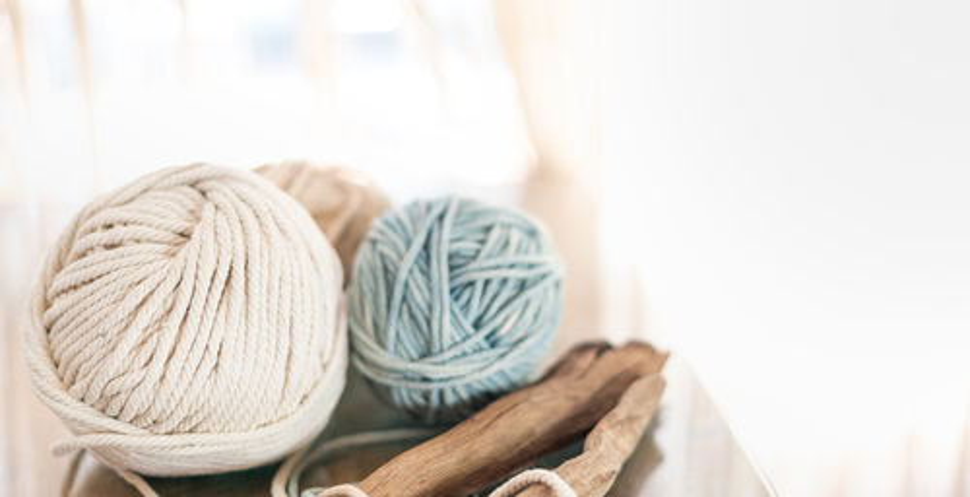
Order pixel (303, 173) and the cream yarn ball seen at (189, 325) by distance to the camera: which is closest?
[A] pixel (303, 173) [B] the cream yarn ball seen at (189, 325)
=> [B] the cream yarn ball seen at (189, 325)
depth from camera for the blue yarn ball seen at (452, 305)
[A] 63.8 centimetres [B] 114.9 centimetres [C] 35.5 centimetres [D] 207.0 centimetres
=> [A] 63.8 centimetres
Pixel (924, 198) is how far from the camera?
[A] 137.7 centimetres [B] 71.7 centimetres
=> [B] 71.7 centimetres
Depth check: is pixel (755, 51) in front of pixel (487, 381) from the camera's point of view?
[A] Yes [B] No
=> [B] No
